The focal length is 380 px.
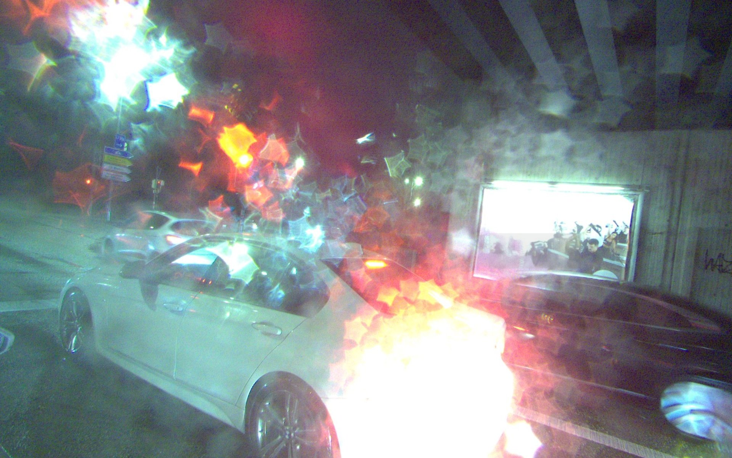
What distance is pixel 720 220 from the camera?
8.36 m

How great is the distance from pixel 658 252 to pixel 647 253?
0.22m

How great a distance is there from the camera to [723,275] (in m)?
8.29

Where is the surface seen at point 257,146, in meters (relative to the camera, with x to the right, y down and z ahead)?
(-18.61, -15.08, 63.85)

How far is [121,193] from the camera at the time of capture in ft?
155

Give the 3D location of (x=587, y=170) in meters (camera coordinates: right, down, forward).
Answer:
(5.64, -1.69, 9.65)

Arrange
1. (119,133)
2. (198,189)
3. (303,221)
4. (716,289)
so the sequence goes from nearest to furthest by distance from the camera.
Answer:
(716,289), (119,133), (198,189), (303,221)

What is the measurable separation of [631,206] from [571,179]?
4.87ft

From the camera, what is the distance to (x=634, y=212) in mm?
9044

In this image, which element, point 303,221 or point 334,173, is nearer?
point 334,173

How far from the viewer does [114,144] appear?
2431 cm

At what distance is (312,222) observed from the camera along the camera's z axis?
2787 inches

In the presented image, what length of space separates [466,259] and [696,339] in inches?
295

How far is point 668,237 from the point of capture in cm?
882

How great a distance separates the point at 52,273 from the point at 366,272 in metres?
7.86

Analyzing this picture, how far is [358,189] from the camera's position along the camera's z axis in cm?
2971

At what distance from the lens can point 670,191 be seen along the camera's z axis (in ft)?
29.0

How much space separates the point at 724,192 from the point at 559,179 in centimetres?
331

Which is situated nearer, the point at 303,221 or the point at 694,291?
the point at 694,291

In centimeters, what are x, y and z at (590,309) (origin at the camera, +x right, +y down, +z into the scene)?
(246, 75, 416)

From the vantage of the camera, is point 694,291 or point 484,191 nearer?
point 694,291

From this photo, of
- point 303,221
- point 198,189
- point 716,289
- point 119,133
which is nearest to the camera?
point 716,289

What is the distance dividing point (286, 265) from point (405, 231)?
13875 mm
